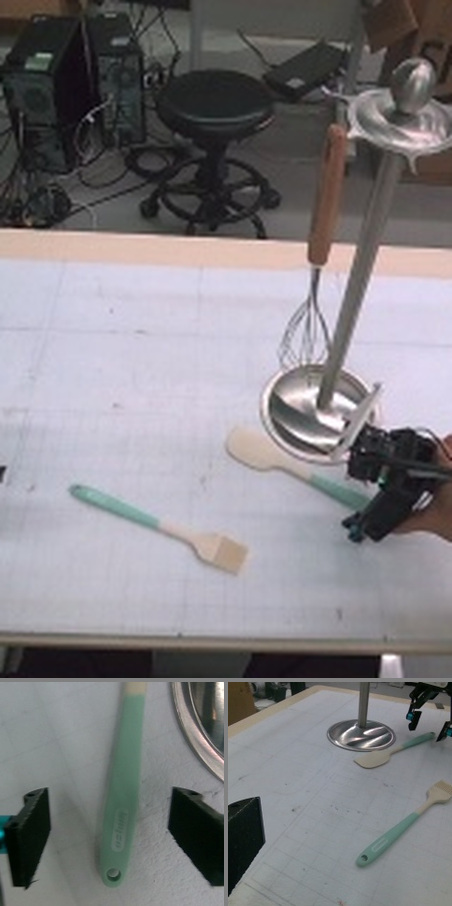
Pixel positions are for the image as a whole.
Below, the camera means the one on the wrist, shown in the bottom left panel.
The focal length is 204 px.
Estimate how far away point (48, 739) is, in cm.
11.3
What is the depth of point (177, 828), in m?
0.086
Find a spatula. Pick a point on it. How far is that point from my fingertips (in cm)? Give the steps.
Where the fingertips would meet: pixel (104, 805), depth ≈ 11.2 cm
Spatula: pixel (121, 789), depth ≈ 11.5 cm
Forward = object depth − fingertip depth = 11.5 − 11.2 = 0.3 cm
Right of the fingertips ≈ 1.0 cm
Down from the fingertips ≈ -0.9 cm
Distance = √(forward² + right² + down²) = √(0.3² + 1.0² + (-0.9)²) = 1.4 cm
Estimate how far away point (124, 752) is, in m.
0.113
